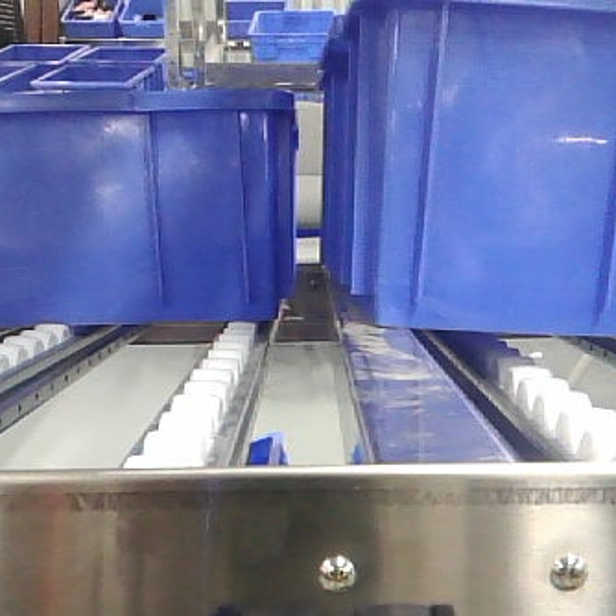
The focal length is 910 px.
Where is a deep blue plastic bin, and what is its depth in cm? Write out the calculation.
Pixel: (100, 203)
Edge pixels: (54, 94), (60, 322)
Apparent size = √((60 − 54)² + (322 − 94)²) = 228 px
True size ≈ 16.8 cm
Distance = focal length × true size ÷ apparent size = 910 × 16.8 ÷ 228 = 67.1 cm
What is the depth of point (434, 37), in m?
0.446
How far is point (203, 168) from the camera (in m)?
0.692
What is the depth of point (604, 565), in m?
0.230
